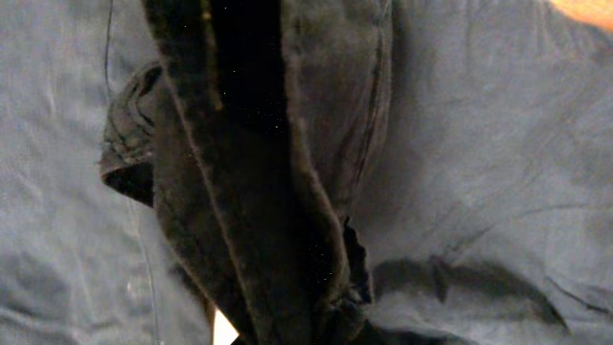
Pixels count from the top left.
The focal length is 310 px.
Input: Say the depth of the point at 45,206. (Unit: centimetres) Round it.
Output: It's about 13 cm away.
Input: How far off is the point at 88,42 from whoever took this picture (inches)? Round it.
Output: 4 in or so.
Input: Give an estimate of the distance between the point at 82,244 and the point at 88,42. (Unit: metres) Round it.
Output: Somewhere around 0.09 m.
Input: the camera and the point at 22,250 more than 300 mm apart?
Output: No
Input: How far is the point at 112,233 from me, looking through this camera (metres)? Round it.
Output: The camera is 0.14 m from the point at 112,233.
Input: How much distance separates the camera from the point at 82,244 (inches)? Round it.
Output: Estimated at 5 in.
